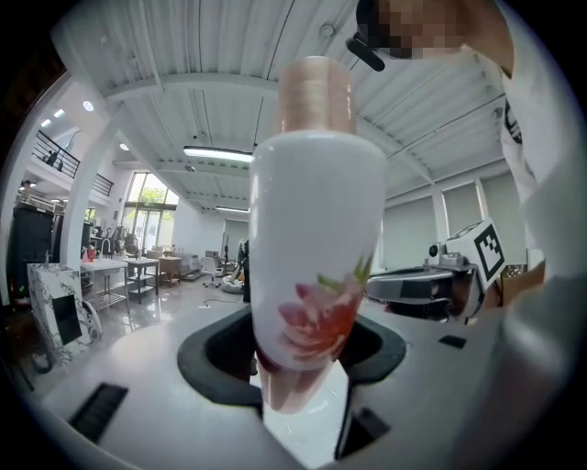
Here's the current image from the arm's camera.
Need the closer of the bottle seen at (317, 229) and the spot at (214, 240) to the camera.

The bottle seen at (317, 229), by the look of it.

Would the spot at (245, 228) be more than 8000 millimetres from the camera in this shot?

No.

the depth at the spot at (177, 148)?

Depth: 198.6 centimetres.

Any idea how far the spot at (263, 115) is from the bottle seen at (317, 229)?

Close to 230.8 centimetres.

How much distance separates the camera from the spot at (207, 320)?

Depth: 180.0 centimetres.

